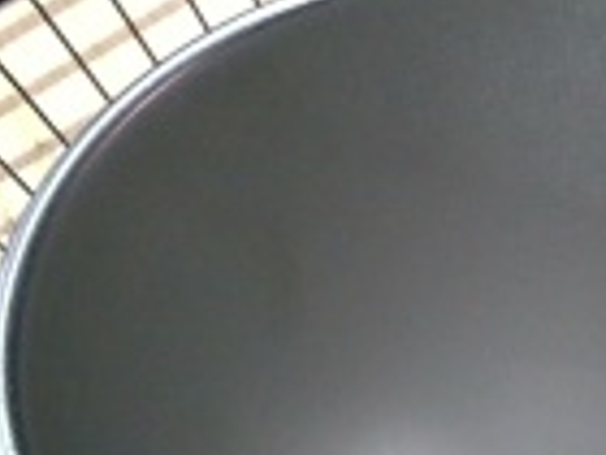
Query: Pick the farther one: point (603,71) or the cup at pixel (530,409).
Options: point (603,71) | the cup at pixel (530,409)
Result: the cup at pixel (530,409)
Query: i need the depth for point (499,379)
Options: 12 centimetres | 54 centimetres | 117 centimetres | 25 centimetres
Result: 12 centimetres
Query: Estimate the distance that separates the cup at pixel (530,409) and point (114,426).
Options: 2 centimetres | 3 centimetres | 6 centimetres
Result: 6 centimetres
Query: Find out if point (19,409) is farther than 5 centimetres from the camera
Options: No | Yes
Result: Yes
Query: In this picture, how far from the camera is point (603,396)?
Options: 3 centimetres | 6 centimetres | 1 centimetre | 11 centimetres
Result: 11 centimetres
Query: I need to know if point (153,387) is closer than 5.8 centimetres to the camera.
Options: Yes | No
Result: No
Query: Can you tell how far point (508,145) is from the camera?
Options: 10 centimetres | 23 centimetres | 6 centimetres | 15 centimetres
Result: 10 centimetres
